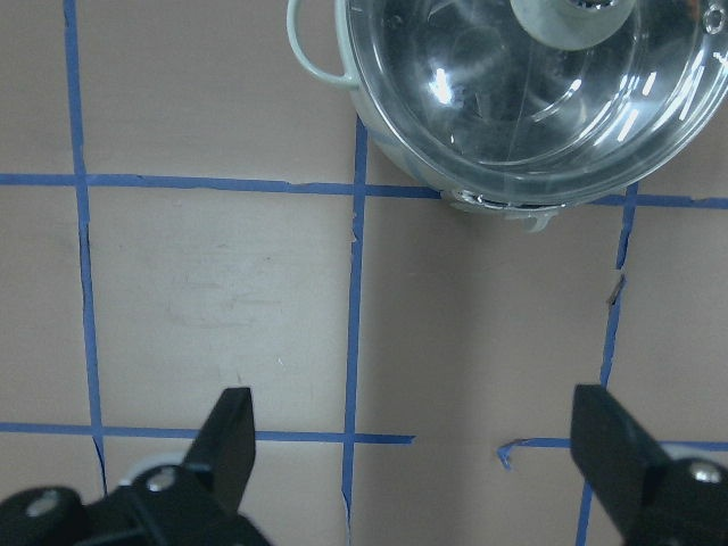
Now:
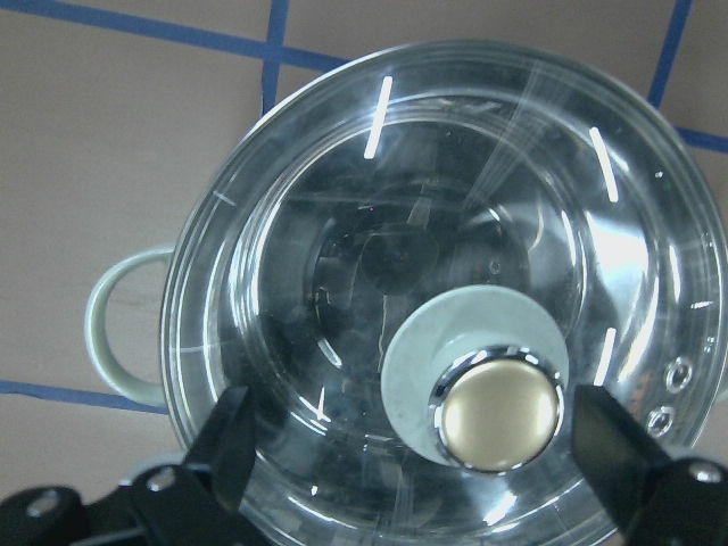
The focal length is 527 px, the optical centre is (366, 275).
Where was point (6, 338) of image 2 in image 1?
[194, 153]
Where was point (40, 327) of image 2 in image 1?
[219, 141]
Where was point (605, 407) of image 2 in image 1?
on the gripper
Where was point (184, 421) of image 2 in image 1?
[370, 95]
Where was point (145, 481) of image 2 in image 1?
on the gripper
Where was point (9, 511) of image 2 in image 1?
on the gripper
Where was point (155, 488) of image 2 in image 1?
on the gripper
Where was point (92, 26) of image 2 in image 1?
out of view
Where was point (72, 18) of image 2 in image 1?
out of view
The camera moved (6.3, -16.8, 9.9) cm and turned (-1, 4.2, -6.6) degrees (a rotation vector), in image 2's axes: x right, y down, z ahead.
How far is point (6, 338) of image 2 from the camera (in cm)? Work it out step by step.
In image 1: (194, 153)
Lens distortion: small
Without the rotation = (194, 153) rotated by (1, -4.2, 6.6) degrees = (166, 118)
Disparity in y = 118 − 338 = -220 px
Pixels from centre = 118 − 275 = -157 px
Depth = (focal length × move down − pixels from centre × move ahead) / disparity = (527 × (-16.8) − (-157) × 9.9) / (-220) = (-8853.6 − (-1554.3)) / (-220) = -7299.3 / (-220) = 33.2 cm
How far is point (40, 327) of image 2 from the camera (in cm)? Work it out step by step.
In image 1: (219, 141)
Lens distortion: small
Without the rotation = (219, 141) rotated by (1, -4.2, 6.6) degrees = (193, 109)
Disparity in y = 109 − 327 = -218 px
Pixels from centre = 109 − 275 = -166 px
Depth = (focal length × move down − pixels from centre × move ahead) / disparity = (527 × (-16.8) − (-166) × 9.9) / (-218) = (-8853.6 − (-1643.4)) / (-218) = -7210.2 / (-218) = 33.1 cm
